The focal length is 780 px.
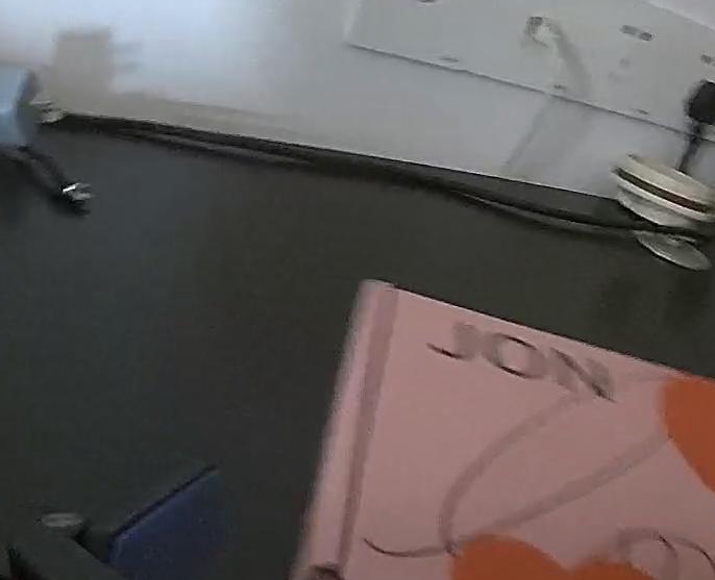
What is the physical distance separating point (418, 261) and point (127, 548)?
0.298 meters

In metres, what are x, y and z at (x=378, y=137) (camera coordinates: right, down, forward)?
(0.013, -0.102, 0.521)

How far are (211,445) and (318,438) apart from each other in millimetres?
36

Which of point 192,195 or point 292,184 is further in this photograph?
point 292,184

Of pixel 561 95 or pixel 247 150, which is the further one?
pixel 561 95

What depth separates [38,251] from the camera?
0.296m

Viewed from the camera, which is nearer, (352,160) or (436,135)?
(352,160)

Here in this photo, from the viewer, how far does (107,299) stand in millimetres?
284

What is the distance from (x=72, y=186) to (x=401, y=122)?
0.831ft

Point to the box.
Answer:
(581, 495)

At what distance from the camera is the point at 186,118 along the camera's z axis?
1.569ft

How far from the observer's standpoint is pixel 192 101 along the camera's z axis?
0.474 meters

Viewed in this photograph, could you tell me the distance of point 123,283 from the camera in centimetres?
29.6

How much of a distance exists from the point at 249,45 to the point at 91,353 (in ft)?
0.900

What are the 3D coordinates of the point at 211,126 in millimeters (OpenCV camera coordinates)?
(-95, -103, 485)

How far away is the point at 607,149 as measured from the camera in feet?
1.884

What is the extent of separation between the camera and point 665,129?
0.579 m

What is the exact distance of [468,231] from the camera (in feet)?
1.453
